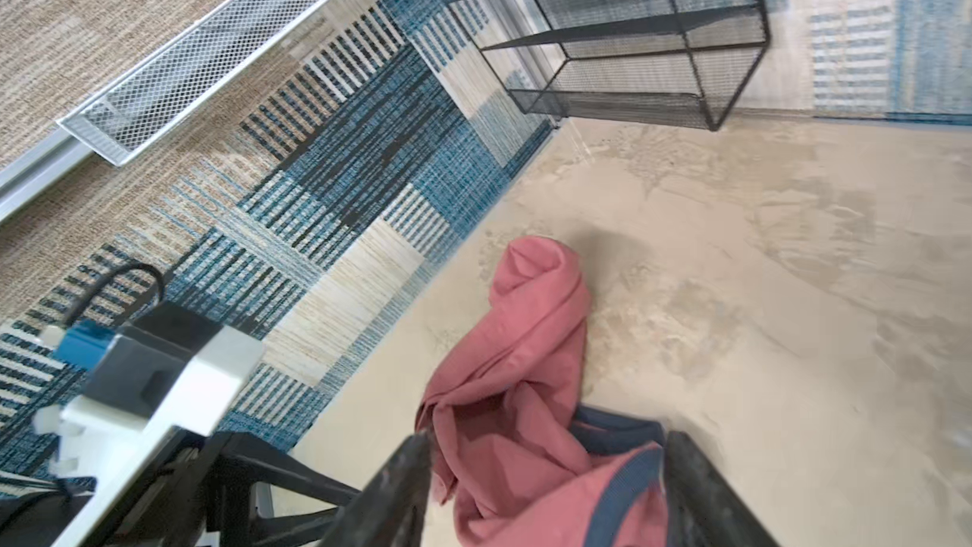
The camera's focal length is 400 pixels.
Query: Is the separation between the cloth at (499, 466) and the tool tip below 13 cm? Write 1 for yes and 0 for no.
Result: 0
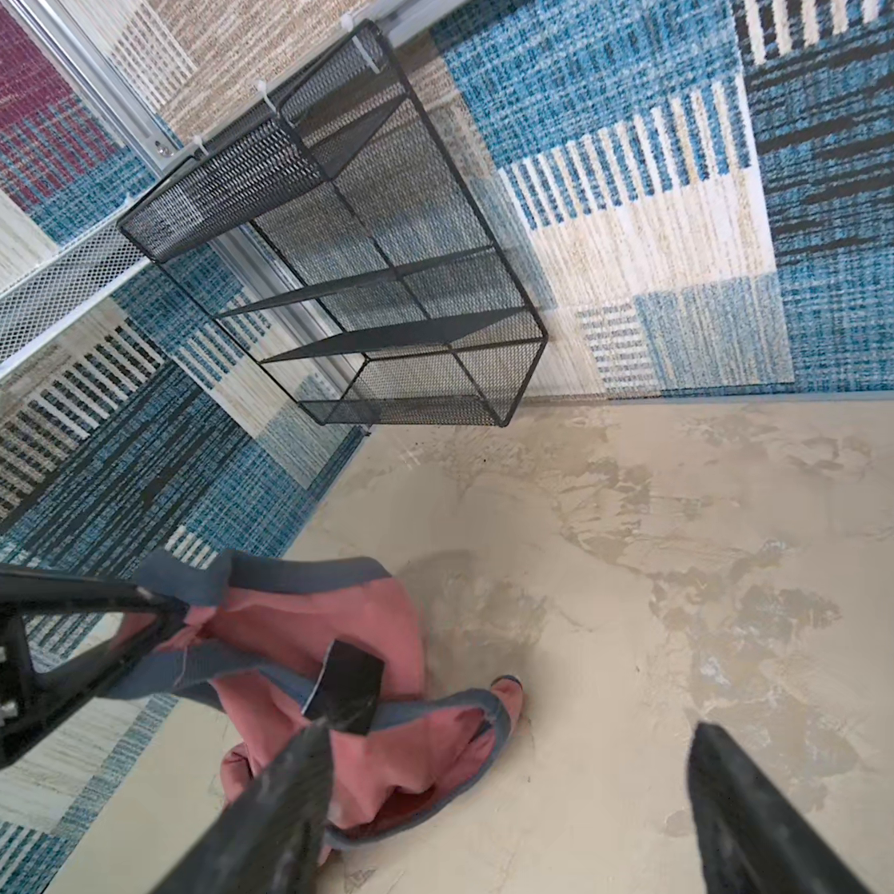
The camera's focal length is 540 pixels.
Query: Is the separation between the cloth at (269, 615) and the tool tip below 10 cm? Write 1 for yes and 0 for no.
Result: 0
